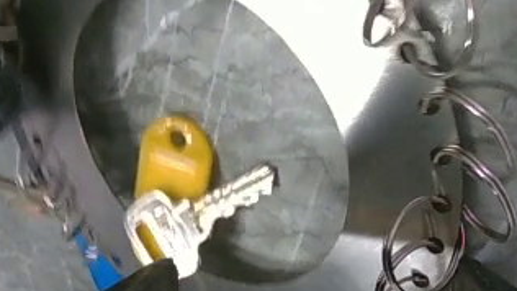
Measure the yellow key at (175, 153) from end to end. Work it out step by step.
Actual size ~ 2.4 cm
Endpoints: (172, 199), (179, 116)
Size in the image = sqrt((179 - 172)**2 + (199 - 116)**2) = 83 px
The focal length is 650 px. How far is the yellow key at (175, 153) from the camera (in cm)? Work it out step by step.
Depth = focal length * actual size / size in the image = 650 * 2.4 / 83 = 18.8 cm
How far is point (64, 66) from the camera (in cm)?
18.5
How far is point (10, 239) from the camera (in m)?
0.287
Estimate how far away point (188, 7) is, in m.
0.157
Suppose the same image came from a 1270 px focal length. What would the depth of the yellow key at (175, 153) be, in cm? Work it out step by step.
Depth = focal length * actual size / size in the image = 1270 * 2.4 / 83 = 36.7 cm
